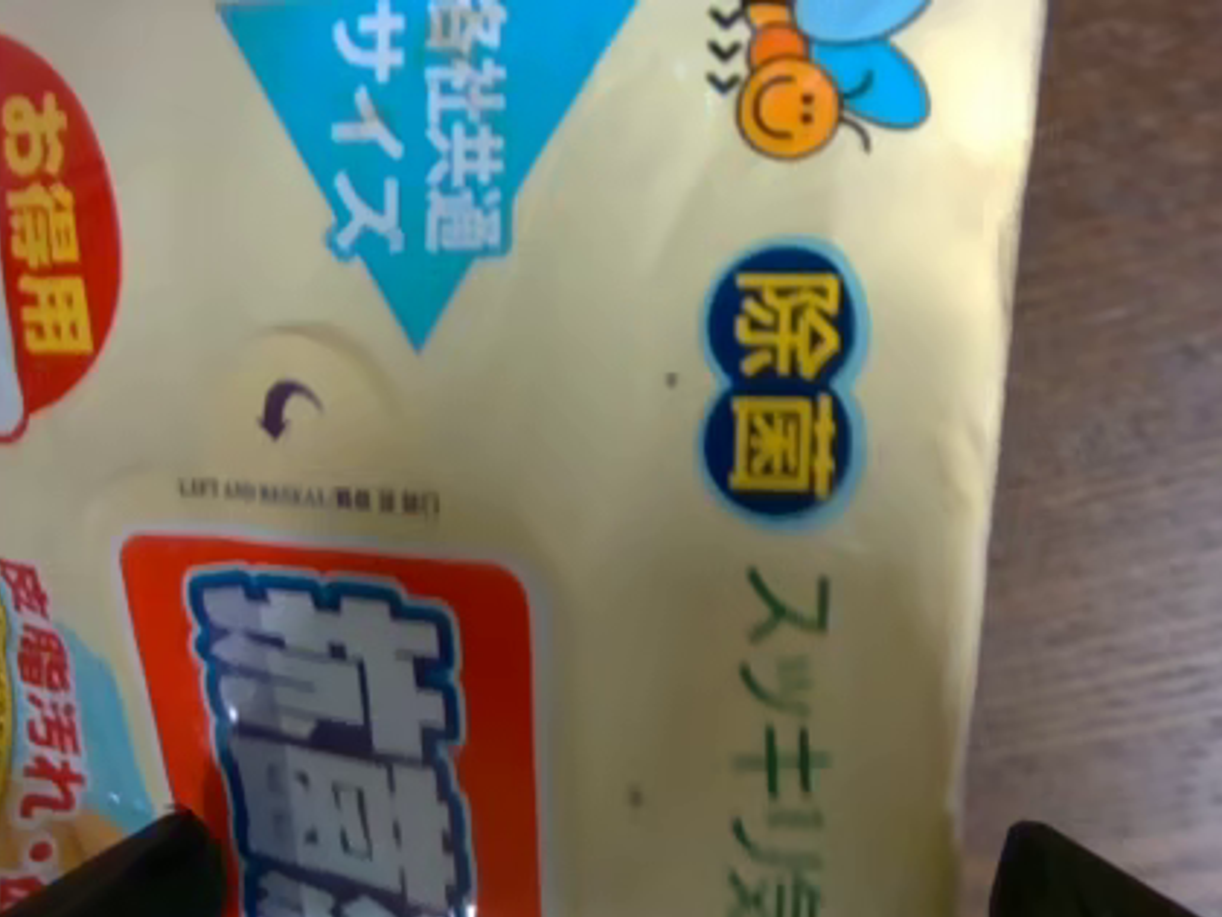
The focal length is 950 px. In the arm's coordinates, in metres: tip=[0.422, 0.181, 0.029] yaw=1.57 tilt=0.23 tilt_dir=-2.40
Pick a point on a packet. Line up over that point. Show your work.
Packet: at (432, 321)
Where the gripper would land: (600, 867)
Offset right in the picture ≈ -0.012 m
Offset up in the picture ≈ 0.054 m
Picture right, in the arm's axes = (cos(yaw), sin(yaw)) = (cos(1.57), sin(1.57)) = (0.001, 1.000)
Picture up, in the arm's axes = (-sin(yaw), cos(yaw)) = (-1.000, 0.001)
Move = offset right × picture right + offset up × picture up = -0.012 × (0.001, 1.000) + 0.054 × (-1.000, 0.001) = (-0.054, -0.012) m
New position = tip + move = (0.422, 0.181) + (-0.054, -0.012) = (0.368, 0.169) m
Distance to move = √((-0.054)² + (-0.012)²) = 0.055 m
Lined up before moving (within 0.02 m)? 0.055 ≥ 0.02, so no
